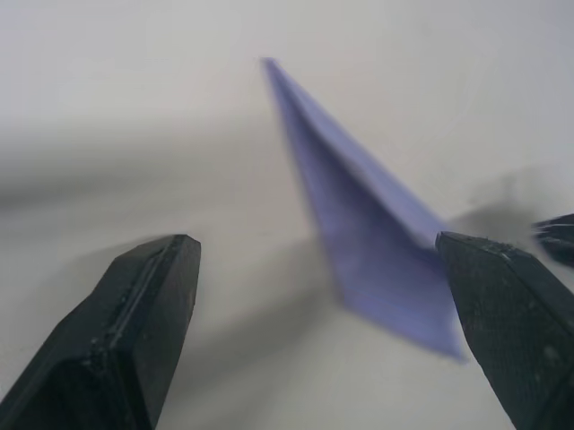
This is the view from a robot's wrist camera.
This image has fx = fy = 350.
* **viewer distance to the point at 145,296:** 0.06 m
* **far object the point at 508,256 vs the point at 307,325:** the point at 307,325
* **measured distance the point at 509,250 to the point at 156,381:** 0.08 m
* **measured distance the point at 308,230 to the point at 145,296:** 0.08 m
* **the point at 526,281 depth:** 0.06 m
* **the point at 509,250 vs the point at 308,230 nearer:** the point at 509,250
